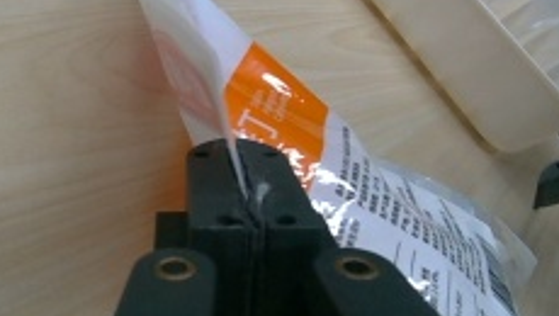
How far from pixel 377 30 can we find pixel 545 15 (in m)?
0.151

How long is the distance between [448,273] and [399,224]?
19mm

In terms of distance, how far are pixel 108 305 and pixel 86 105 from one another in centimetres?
5.8

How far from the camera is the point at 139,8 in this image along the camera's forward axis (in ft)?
0.619

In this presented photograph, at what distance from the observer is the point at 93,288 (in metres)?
0.115

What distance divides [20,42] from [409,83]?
0.802 ft

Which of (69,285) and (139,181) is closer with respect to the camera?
(69,285)

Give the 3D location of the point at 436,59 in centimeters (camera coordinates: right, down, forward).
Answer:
(9.4, -6.1, 34.4)

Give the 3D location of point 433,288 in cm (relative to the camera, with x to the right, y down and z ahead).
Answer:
(4.0, 3.5, 15.0)

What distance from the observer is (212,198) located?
0.294 feet

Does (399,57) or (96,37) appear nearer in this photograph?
(96,37)

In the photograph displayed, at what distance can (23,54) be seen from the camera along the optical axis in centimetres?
13.7

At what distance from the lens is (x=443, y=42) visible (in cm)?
33.8

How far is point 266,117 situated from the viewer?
0.169 metres

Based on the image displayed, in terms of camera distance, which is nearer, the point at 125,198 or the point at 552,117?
the point at 125,198

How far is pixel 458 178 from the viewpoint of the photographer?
0.970 ft

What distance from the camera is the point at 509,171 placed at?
35.7cm
